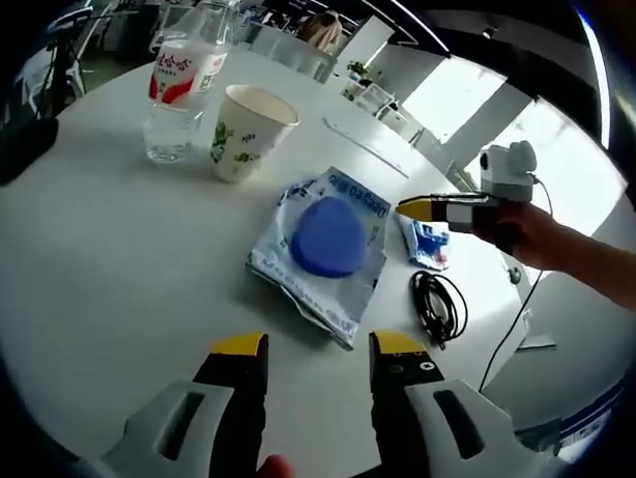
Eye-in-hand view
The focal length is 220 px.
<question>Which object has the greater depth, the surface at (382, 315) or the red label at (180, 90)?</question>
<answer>The surface at (382, 315).</answer>
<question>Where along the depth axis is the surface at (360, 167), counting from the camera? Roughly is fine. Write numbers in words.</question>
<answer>Forty centimetres.</answer>
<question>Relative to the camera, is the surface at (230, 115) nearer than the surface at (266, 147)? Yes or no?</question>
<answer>Yes.</answer>
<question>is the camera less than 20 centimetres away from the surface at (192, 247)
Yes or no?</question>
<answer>Yes.</answer>
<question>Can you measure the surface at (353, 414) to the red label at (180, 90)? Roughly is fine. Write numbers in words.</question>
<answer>Twenty-eight centimetres.</answer>
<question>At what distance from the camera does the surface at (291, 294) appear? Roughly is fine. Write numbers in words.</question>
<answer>Fourteen centimetres.</answer>
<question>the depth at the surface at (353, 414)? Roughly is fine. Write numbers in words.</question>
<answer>Thirteen centimetres.</answer>
